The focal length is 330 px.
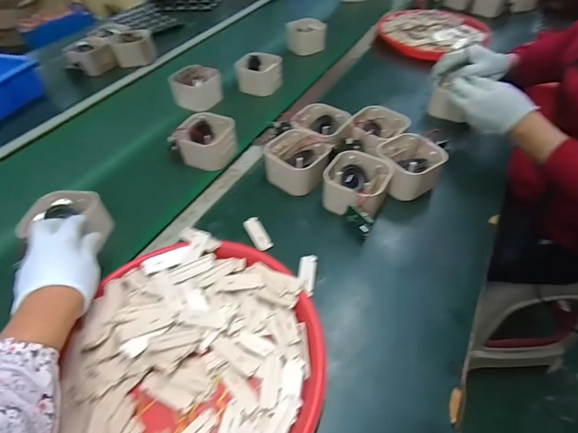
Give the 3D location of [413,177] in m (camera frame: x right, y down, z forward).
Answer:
(0.191, -0.060, 0.513)

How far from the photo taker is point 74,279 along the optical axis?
36.7 centimetres

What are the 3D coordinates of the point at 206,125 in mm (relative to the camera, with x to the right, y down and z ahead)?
(-152, -166, 606)

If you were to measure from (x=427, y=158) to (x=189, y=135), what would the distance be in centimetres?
40.8

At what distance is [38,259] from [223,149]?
328 mm

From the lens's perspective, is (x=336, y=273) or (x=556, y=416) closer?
(x=336, y=273)

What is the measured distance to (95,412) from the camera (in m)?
0.332

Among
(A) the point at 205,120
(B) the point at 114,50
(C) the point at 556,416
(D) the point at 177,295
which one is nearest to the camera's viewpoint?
(D) the point at 177,295

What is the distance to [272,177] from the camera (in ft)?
1.808

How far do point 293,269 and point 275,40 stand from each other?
0.851m

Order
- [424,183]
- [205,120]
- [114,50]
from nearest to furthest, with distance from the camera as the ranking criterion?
[424,183] < [205,120] < [114,50]

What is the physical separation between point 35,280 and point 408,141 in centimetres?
54.2

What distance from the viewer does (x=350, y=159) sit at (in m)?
0.519

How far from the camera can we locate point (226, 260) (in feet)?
1.422

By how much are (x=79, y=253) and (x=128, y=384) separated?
159 millimetres

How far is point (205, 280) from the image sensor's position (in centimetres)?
41.3

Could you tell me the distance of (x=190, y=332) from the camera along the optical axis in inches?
14.87

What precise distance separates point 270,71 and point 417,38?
431mm

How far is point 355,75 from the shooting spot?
2.647ft

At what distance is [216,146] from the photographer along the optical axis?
0.589 metres

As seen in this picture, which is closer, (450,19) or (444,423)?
(444,423)

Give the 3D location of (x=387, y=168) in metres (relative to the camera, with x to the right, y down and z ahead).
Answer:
(0.147, -0.072, 0.497)

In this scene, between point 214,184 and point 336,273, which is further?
point 214,184
